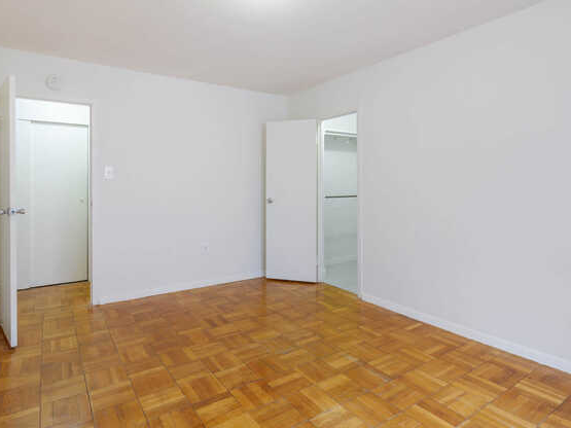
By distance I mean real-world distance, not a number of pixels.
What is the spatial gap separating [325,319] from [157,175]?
227 cm

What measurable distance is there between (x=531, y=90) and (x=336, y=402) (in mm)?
2293

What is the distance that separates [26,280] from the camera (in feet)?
13.1

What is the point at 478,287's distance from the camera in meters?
2.69

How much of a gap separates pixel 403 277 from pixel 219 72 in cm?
273

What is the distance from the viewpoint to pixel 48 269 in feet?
13.7

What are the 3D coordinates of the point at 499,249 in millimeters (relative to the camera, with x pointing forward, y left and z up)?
(2555, -1511, -251)

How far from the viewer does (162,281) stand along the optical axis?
385 cm

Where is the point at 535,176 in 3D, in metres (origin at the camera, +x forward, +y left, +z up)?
(2.35, -1.62, 0.24)

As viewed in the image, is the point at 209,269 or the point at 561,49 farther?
the point at 209,269

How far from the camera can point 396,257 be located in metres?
3.31

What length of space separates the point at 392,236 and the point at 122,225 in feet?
8.70

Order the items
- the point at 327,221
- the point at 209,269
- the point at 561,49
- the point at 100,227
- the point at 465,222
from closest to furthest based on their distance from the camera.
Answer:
the point at 561,49
the point at 465,222
the point at 100,227
the point at 209,269
the point at 327,221

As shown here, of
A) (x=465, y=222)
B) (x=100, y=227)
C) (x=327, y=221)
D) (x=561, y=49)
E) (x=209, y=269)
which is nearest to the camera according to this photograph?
(x=561, y=49)

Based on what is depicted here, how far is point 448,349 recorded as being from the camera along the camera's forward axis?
2547mm

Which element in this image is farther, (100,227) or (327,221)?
(327,221)

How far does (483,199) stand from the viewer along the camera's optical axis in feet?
8.66

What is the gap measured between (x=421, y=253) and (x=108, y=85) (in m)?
3.32

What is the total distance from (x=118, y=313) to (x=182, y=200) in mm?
1335

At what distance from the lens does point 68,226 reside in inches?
169

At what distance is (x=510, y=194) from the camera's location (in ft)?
8.14

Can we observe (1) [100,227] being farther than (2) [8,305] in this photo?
Yes

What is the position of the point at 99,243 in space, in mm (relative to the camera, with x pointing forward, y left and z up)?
(3486, 1822, -286)
